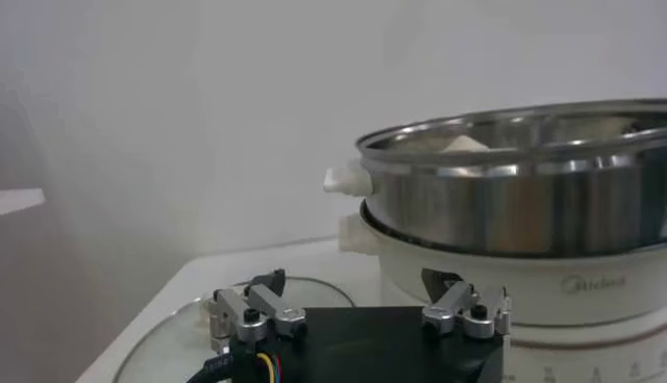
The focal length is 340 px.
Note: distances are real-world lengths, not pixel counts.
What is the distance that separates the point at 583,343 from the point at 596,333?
12 millimetres

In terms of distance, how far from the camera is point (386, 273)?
0.33 metres

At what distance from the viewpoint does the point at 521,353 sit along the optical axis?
243 millimetres

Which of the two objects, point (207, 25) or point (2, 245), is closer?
point (207, 25)

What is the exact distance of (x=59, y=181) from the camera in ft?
2.23

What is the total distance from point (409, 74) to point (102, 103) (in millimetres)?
570

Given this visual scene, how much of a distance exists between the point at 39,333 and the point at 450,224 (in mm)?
979

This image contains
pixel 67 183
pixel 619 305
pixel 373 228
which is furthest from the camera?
pixel 67 183

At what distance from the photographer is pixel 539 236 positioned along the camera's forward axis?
0.21m

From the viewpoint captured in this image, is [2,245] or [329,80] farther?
[2,245]

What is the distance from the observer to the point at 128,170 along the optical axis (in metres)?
0.67

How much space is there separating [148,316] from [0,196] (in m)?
0.24

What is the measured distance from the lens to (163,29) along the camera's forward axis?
598mm

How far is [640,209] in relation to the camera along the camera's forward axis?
0.20 meters

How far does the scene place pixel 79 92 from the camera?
2.066 feet

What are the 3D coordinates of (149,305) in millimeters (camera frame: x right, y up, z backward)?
(-291, -172, -529)

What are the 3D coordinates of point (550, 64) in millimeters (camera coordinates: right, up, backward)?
(378, 231, -599)

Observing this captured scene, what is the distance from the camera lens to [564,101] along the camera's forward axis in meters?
0.61

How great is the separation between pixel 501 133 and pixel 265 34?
424mm

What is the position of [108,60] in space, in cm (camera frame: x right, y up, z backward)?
(-41.3, 24.2, -61.4)

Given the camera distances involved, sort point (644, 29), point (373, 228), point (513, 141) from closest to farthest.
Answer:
point (373, 228)
point (513, 141)
point (644, 29)

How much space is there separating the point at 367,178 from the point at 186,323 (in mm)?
346
